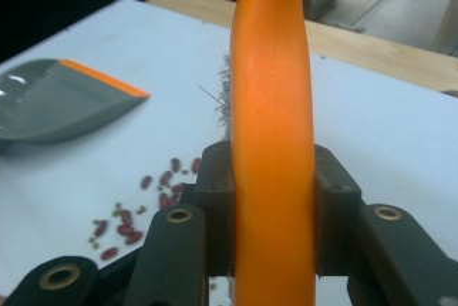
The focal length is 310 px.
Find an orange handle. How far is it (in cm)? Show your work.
Position in the image: (272, 114)
Endpoints: (234, 170), (313, 170)
Span in pixels = 313 − 234 = 79 px
True span ≈ 1.8 cm
Depth = focal length × true span / span in pixels = 310 × 1.8 / 79 = 7.1 cm
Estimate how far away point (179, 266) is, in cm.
5.5
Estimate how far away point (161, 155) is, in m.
0.306
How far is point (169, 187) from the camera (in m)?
0.280
